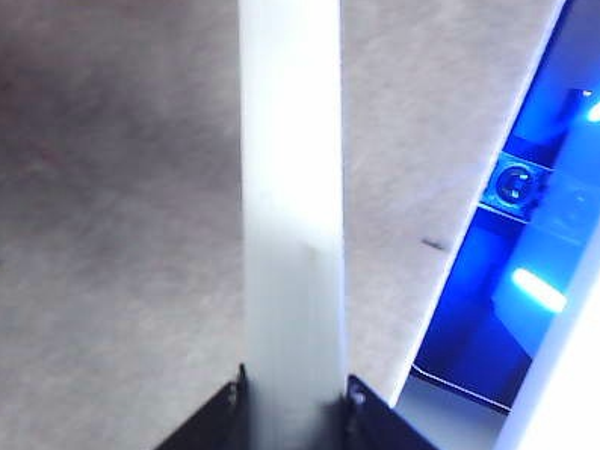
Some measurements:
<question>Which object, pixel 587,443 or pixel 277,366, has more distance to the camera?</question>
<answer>Of pixel 587,443 and pixel 277,366, the more remote from the camera is pixel 587,443.</answer>
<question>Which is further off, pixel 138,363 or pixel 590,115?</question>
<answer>From the camera's viewpoint, the farther of pixel 138,363 and pixel 590,115 is pixel 590,115.</answer>
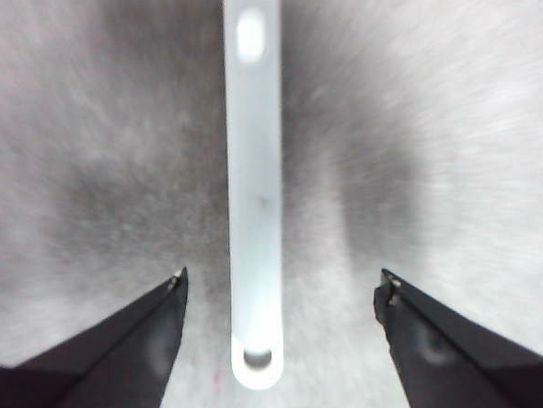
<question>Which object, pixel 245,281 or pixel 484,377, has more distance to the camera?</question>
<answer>Of pixel 245,281 and pixel 484,377, the more remote from the camera is pixel 245,281.</answer>
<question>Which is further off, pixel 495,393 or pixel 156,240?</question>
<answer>From the camera's viewpoint, the farther of pixel 495,393 and pixel 156,240 is pixel 156,240.</answer>
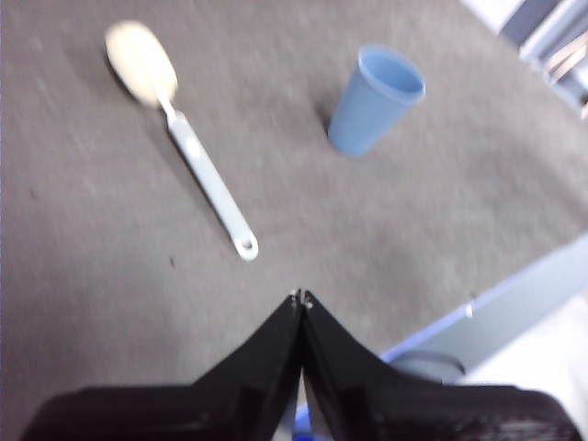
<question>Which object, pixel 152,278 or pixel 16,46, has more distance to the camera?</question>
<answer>Of pixel 152,278 and pixel 16,46, the more remote from the camera is pixel 16,46.</answer>
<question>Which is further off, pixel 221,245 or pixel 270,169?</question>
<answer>From the camera's viewpoint, the farther of pixel 221,245 and pixel 270,169 is pixel 270,169.</answer>
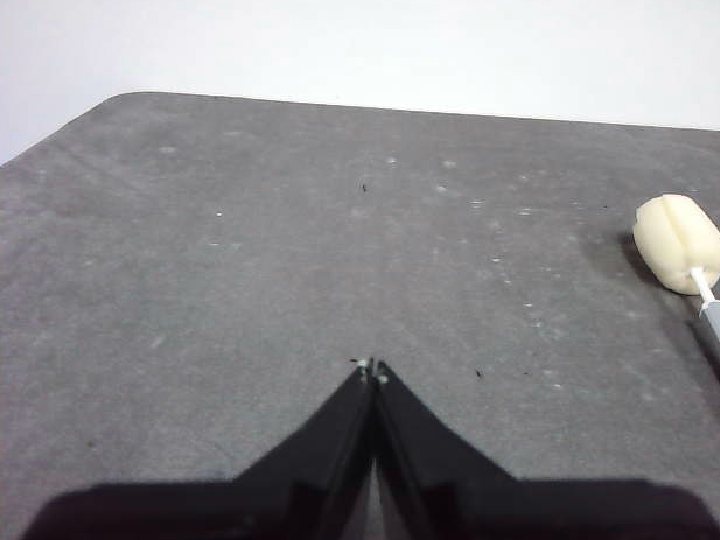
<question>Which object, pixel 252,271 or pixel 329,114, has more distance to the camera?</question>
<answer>Of pixel 252,271 and pixel 329,114, the more remote from the camera is pixel 329,114.</answer>
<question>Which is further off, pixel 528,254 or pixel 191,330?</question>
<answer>From the camera's viewpoint, the farther of pixel 528,254 and pixel 191,330 is pixel 528,254.</answer>
